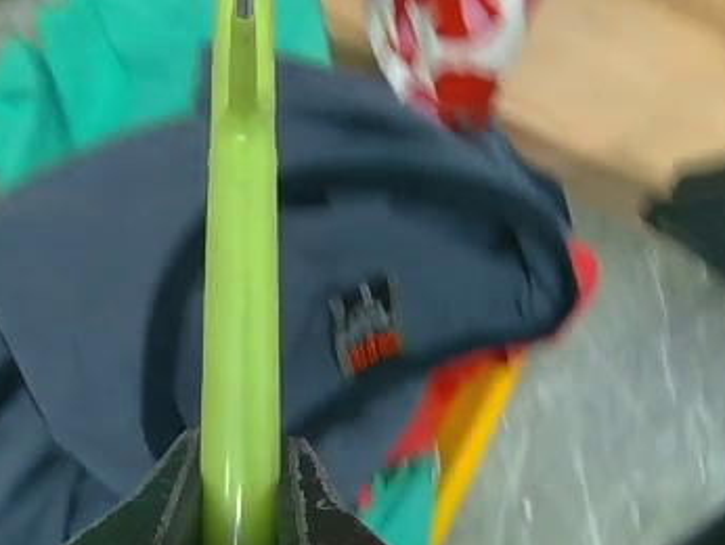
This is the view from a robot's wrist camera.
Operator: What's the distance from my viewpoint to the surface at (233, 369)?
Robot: ~120 mm
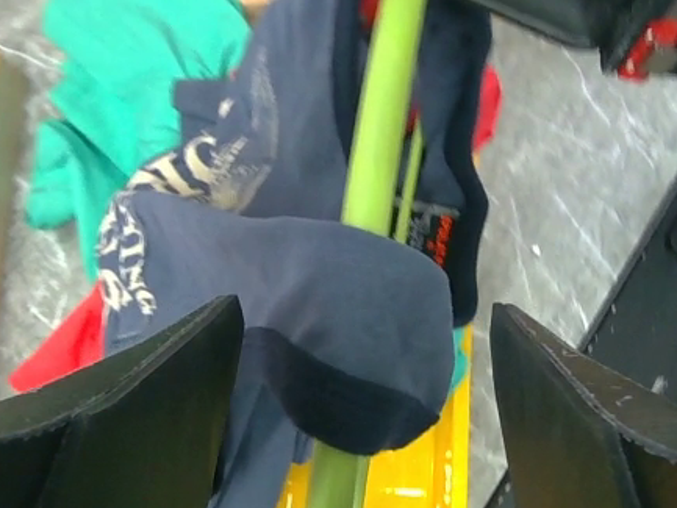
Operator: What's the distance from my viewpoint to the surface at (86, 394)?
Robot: ~90 mm
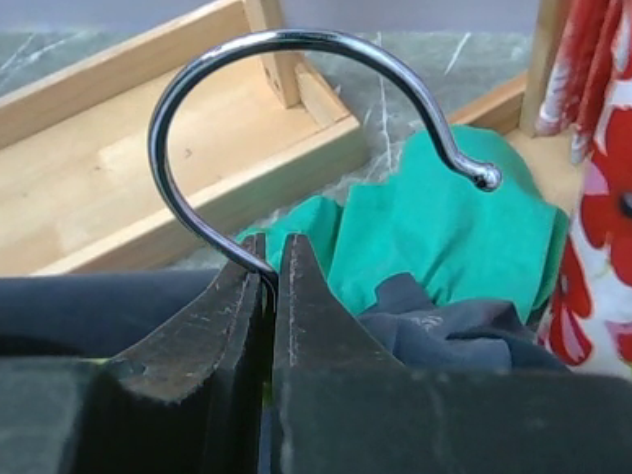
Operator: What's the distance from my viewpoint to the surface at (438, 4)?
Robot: ~629 mm
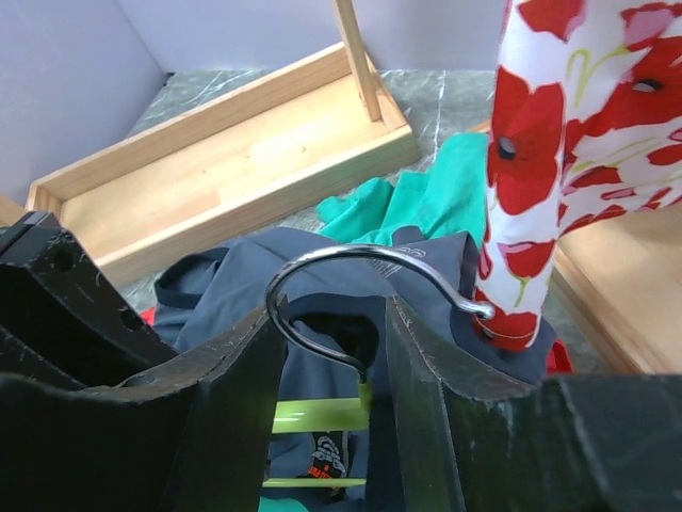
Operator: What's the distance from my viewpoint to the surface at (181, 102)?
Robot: ~760 mm
